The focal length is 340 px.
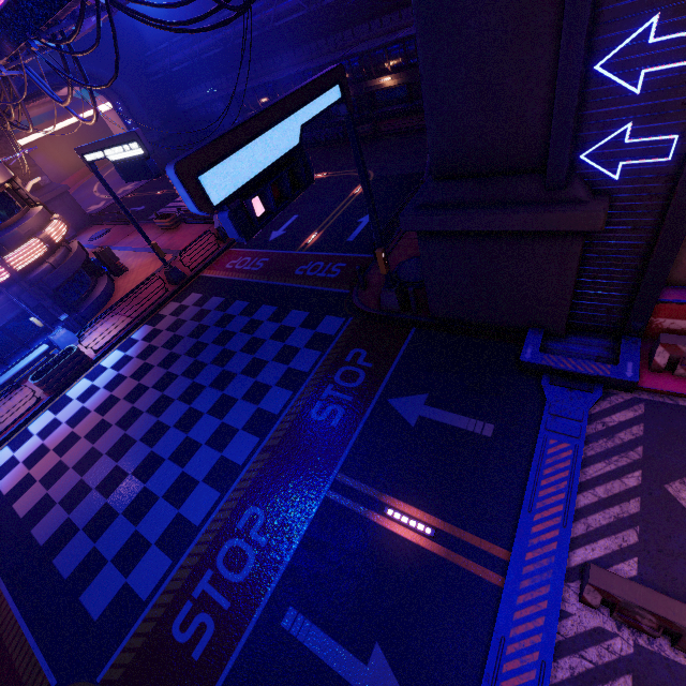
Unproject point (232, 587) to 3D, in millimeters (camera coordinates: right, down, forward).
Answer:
(-2538, 5604, 7848)

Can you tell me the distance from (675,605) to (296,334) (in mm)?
11618

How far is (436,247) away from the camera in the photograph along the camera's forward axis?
31.2 ft

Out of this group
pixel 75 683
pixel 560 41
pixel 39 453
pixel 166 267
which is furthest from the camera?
pixel 166 267

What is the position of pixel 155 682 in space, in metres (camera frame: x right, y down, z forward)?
(-3.84, 6.96, 7.04)

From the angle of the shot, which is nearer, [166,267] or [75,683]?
[75,683]

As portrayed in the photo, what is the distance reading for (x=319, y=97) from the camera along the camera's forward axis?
7.54 meters

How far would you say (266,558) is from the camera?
8062 mm

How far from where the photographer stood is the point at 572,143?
655 cm

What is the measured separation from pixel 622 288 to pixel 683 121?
3.58 metres

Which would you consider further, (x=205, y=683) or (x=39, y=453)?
(x=39, y=453)

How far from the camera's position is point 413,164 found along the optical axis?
22.1m

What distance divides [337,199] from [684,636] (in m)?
22.1

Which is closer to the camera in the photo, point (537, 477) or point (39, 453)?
point (537, 477)

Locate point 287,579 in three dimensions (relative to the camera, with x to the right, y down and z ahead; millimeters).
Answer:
(-1228, 5259, 7633)

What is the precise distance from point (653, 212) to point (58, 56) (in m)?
48.5

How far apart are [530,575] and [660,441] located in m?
4.12

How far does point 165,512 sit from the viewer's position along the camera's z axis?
9.72 metres

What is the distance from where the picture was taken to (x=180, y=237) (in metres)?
25.0

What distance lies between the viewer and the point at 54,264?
18.1 m

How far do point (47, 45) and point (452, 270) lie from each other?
18.0m

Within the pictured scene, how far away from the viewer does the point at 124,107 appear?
39906mm

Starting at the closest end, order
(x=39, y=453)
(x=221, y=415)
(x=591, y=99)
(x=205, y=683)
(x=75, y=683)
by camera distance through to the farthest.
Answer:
(x=591, y=99) < (x=205, y=683) < (x=75, y=683) < (x=221, y=415) < (x=39, y=453)
